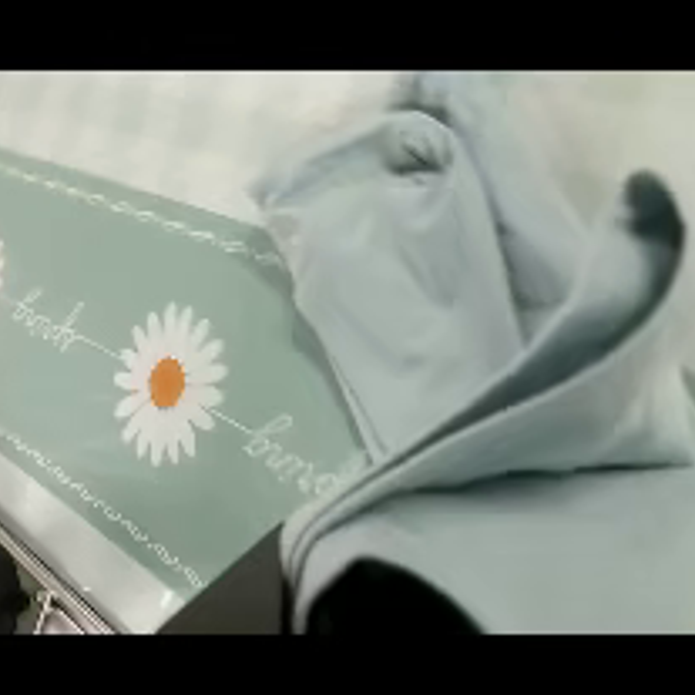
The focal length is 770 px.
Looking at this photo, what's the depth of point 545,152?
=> 45.4cm
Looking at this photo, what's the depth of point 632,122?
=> 43.1cm
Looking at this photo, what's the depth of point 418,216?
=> 47.8cm
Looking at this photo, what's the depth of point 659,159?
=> 42.0cm
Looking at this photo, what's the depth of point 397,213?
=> 48.6cm
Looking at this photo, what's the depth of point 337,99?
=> 54.5cm
